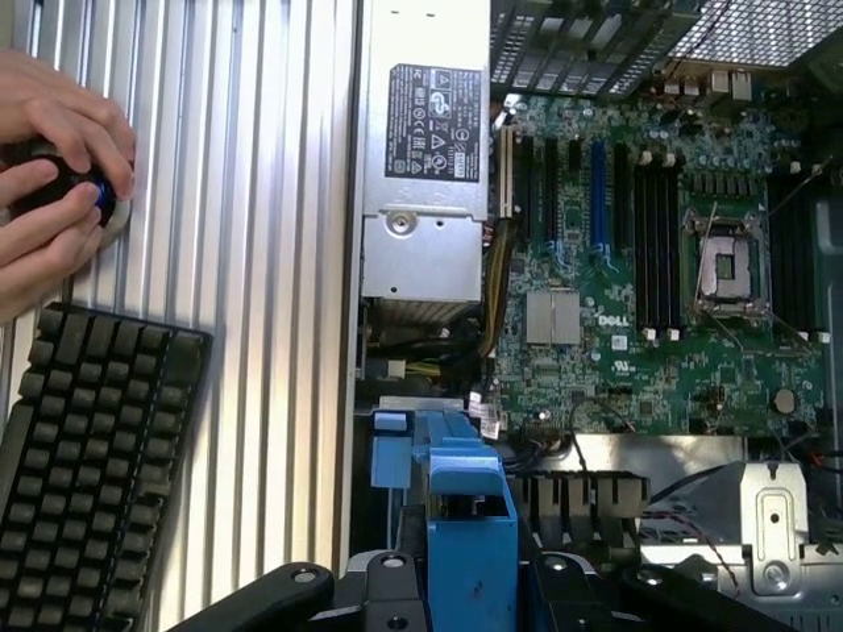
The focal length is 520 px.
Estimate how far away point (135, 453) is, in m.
0.374
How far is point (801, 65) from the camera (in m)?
0.415
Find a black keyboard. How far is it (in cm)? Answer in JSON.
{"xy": [100, 415], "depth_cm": 37.1}
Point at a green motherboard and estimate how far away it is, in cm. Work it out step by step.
Location: (665, 303)
Endpoints: (657, 434), (665, 103)
Apparent span = √((665 − 657)² + (434 − 103)²) = 331 px
Physical span ≈ 28.4 cm
Distance from the camera = focal length × physical span ÷ apparent span = 520 × 28.4 ÷ 331 = 44.6 cm
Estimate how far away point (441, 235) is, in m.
0.272
